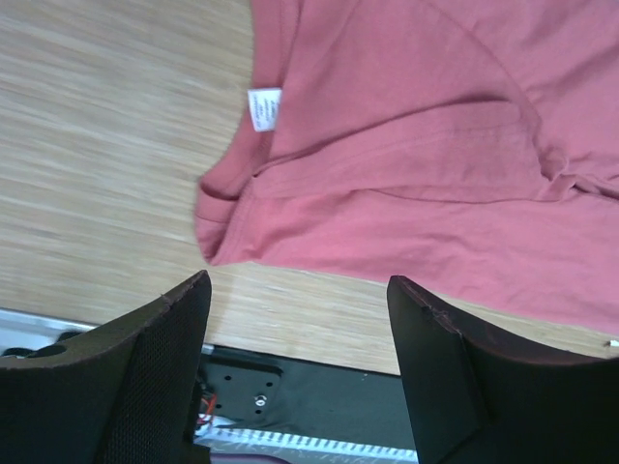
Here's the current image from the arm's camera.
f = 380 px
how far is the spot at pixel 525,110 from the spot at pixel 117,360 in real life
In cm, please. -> 30.2 centimetres
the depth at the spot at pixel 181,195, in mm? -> 278 millimetres
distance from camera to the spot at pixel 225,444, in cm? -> 40.7 centimetres
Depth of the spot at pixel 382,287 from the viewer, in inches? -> 13.2 inches
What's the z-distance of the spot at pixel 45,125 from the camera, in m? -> 0.246 metres
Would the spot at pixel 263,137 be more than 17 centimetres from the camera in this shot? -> yes
